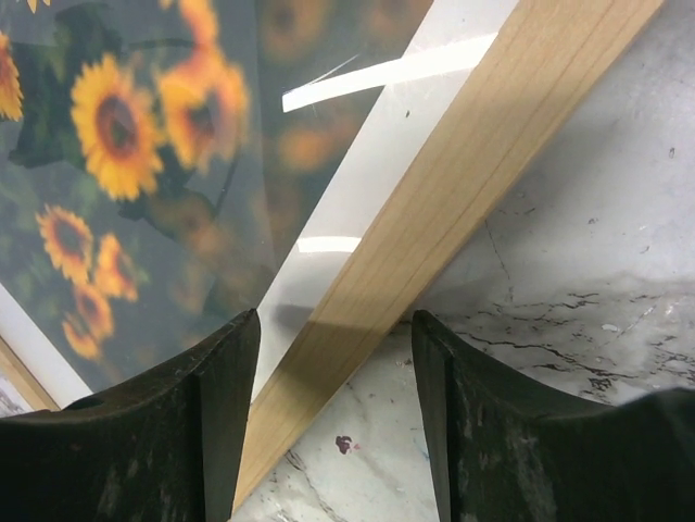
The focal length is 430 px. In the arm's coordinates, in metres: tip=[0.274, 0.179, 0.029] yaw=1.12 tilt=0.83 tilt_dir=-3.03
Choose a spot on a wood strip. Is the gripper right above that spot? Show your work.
Wood strip: at (556, 46)
Where the gripper would land: (334, 319)
Error right in the image ≈ 0.065 m
Error up in the image ≈ 0.079 m
Image right, in the arm's axes = (cos(yaw), sin(yaw)) = (cos(1.12), sin(1.12)) = (0.436, 0.900)
Image up, in the arm's axes = (-sin(yaw), cos(yaw)) = (-0.900, 0.436)
Move = error right × image right + error up × image up = 0.065 × (0.436, 0.900) + 0.079 × (-0.900, 0.436) = (-0.043, 0.093) m
New position = tip + move = (0.274, 0.179) + (-0.043, 0.093) = (0.231, 0.272) m
Length of the move = √((-0.043)² + 0.093²) = 0.102 m
Lined up (within 0.02 m)? 0.102 ≥ 0.02, so no
